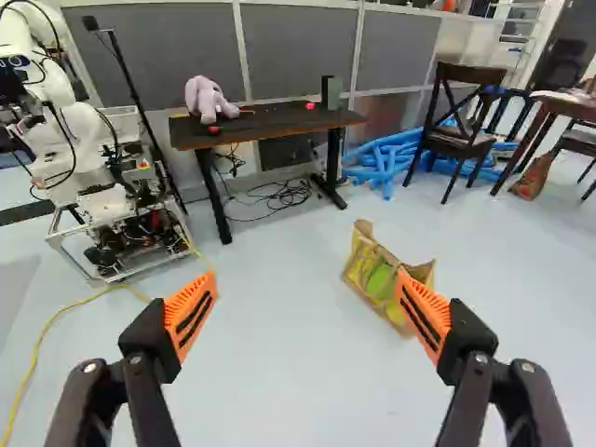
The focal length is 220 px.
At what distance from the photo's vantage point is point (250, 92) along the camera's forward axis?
1.552 metres

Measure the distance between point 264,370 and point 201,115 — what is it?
1279 millimetres

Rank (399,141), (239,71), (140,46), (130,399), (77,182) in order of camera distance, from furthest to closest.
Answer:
(399,141)
(239,71)
(140,46)
(77,182)
(130,399)

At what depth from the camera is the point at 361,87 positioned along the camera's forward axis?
72.85 inches

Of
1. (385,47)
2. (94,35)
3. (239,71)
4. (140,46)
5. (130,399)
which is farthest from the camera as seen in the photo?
(385,47)

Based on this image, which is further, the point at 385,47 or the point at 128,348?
the point at 385,47

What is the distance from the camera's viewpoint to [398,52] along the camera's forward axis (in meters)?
1.801

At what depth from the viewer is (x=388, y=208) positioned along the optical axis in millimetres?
1741

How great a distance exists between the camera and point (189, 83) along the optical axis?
1.219 metres

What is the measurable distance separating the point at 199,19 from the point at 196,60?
20.3cm

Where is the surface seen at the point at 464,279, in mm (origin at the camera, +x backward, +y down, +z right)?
(-1226, 264, 867)

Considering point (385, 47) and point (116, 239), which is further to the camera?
point (385, 47)

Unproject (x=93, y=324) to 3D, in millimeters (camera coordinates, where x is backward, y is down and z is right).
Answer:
(-1015, 430, -990)

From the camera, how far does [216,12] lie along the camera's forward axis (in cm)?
121.6

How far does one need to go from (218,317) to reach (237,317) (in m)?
0.089

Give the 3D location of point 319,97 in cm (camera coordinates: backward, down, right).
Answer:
(-175.7, -106.1, 10.3)

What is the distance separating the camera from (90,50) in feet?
3.480

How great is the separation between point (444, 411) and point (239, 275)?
106.5 cm

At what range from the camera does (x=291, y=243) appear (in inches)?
57.02

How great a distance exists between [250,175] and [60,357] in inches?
59.66

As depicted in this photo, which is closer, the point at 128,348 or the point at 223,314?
the point at 128,348

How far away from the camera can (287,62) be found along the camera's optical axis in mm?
1542

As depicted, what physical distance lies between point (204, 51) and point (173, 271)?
1305mm
